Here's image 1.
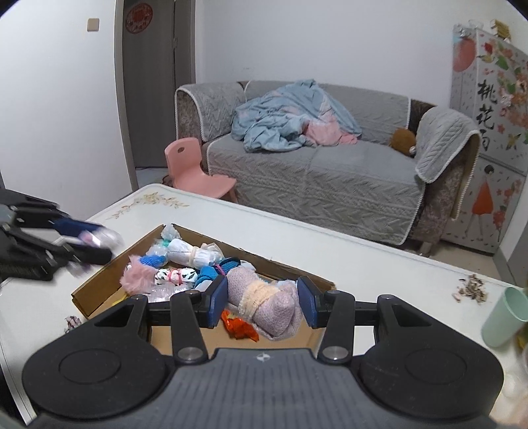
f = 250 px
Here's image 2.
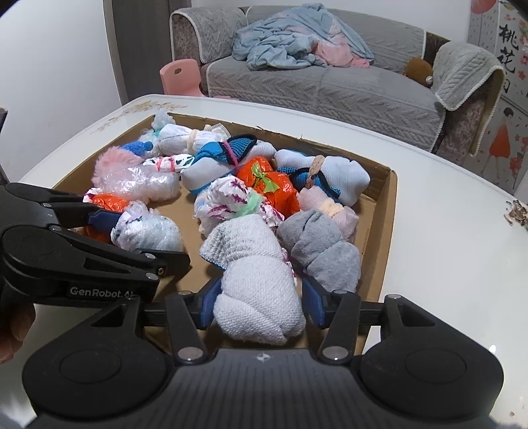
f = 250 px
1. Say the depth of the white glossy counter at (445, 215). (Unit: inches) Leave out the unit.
9.5
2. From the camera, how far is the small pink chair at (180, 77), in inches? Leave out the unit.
38.1
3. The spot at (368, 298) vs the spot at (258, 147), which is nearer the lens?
spot at (368, 298)
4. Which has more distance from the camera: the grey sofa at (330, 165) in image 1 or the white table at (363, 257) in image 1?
grey sofa
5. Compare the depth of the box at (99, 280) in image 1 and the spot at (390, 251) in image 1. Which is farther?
spot at (390, 251) in image 1
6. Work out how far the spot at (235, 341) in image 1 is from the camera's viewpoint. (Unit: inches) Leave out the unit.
11.4
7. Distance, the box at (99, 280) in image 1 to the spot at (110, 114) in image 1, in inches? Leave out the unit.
54.0
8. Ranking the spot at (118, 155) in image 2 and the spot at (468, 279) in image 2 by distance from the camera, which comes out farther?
spot at (118, 155) in image 2
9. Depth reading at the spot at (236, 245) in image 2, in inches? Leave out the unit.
5.8
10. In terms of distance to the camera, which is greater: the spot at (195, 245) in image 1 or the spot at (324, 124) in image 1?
spot at (324, 124) in image 1
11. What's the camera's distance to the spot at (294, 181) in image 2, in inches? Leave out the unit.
8.9
